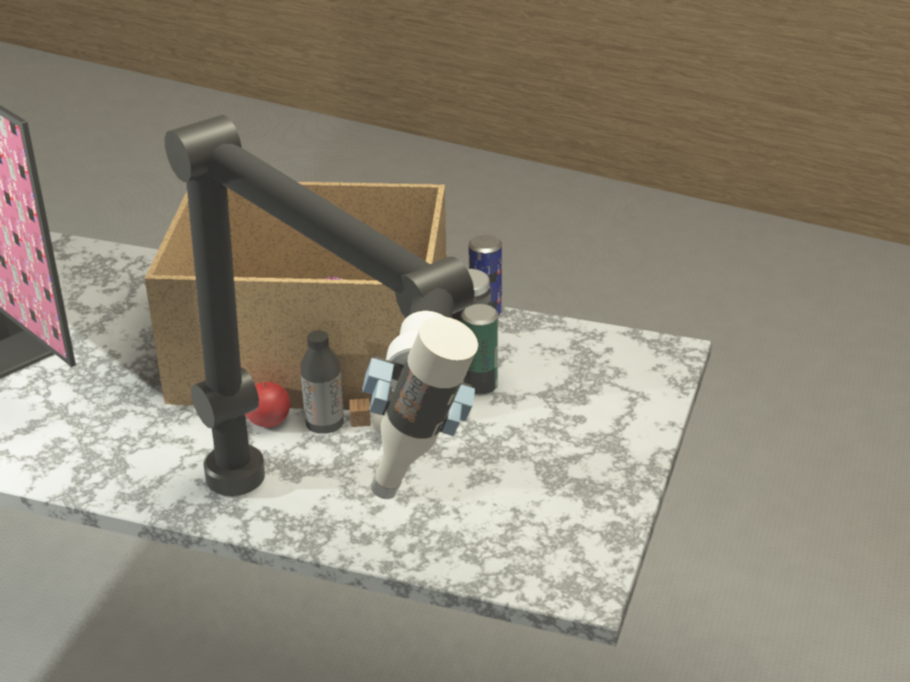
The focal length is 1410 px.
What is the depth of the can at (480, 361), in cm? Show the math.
Real span ≈ 14.1 cm
Opposite edges: (480, 304), (480, 395)
Span in pixels = 395 - 304 = 91 px
Distance = focal length × real span / span in pixels = 1410 × 14.1 / 91 = 218.5 cm
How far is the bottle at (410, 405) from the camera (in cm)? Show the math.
Real span ≈ 5.8 cm
Opposite edges: (391, 397), (444, 420)
Span in pixels = √((444 - 391)² + (420 - 397)²) = 58 px
Distance = focal length × real span / span in pixels = 1410 × 5.8 / 58 = 141.0 cm
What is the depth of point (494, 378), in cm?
209.5
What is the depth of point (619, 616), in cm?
172.0
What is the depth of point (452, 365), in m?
1.363
